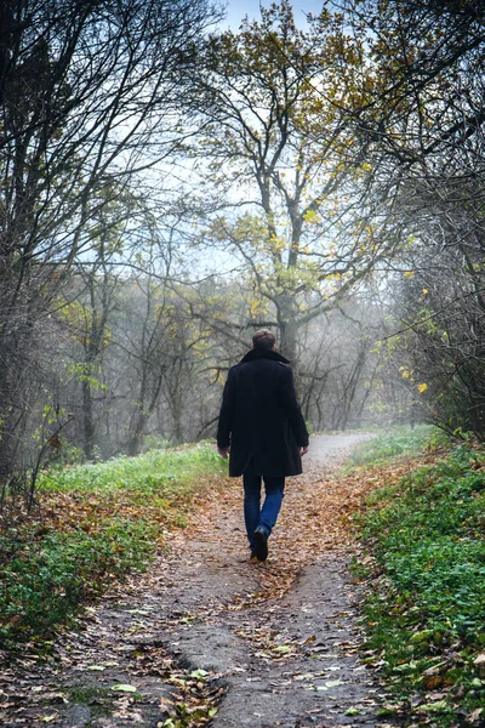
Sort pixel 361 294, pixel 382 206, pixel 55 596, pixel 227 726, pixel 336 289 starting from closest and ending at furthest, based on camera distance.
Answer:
pixel 227 726, pixel 55 596, pixel 382 206, pixel 361 294, pixel 336 289

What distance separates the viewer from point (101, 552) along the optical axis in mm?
6926

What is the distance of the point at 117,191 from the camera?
10719mm

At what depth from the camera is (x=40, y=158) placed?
24.8 feet

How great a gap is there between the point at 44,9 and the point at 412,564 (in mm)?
6554

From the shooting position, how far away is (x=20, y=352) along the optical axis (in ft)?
25.4

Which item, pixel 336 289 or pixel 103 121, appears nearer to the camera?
pixel 103 121

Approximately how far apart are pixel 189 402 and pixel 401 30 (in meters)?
29.0

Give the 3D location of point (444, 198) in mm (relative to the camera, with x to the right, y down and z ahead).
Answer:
(1717, -1407, 5727)

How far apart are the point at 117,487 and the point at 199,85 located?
6377 millimetres

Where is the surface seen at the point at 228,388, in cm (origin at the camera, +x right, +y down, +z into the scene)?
(-16, 28, 766)

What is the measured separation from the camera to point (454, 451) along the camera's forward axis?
1156 centimetres

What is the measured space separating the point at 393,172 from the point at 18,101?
416 cm

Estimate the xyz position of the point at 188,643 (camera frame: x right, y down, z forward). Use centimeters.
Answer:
(-39, 204, 491)

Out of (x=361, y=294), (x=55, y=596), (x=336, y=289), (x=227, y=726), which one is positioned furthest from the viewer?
(x=336, y=289)

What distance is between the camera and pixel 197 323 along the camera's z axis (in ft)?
90.5

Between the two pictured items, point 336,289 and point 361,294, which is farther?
point 336,289

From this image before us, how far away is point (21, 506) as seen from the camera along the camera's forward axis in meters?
8.36

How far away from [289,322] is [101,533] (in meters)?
15.3

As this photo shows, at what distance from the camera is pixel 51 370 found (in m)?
8.83

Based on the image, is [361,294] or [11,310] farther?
[361,294]

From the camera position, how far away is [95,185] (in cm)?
877

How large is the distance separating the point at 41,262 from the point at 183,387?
2095 cm
